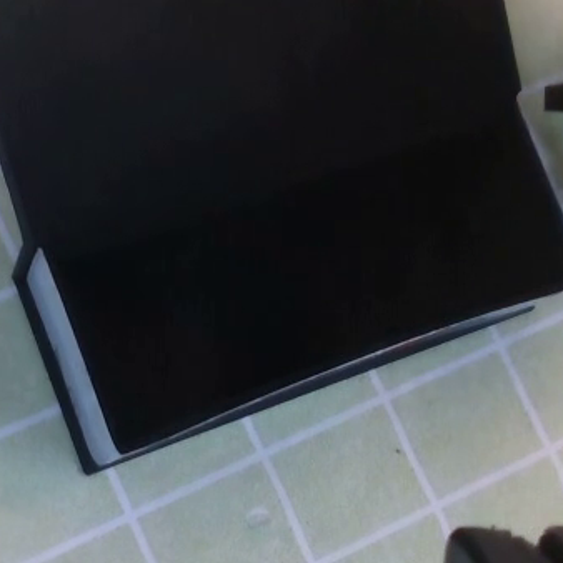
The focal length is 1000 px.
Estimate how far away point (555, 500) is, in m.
0.346
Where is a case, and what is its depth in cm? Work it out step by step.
Position in the image: (264, 195)
Edge pixels: (22, 234), (519, 82)
Apparent size = sqrt((519 - 22)**2 + (234 - 82)**2) = 520 px
Actual size ~ 16.0 cm
Distance from the camera = focal length * actual size / apparent size = 1000 * 16.0 / 520 = 30.8 cm
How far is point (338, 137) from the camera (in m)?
0.297
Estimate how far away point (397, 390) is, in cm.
34.2
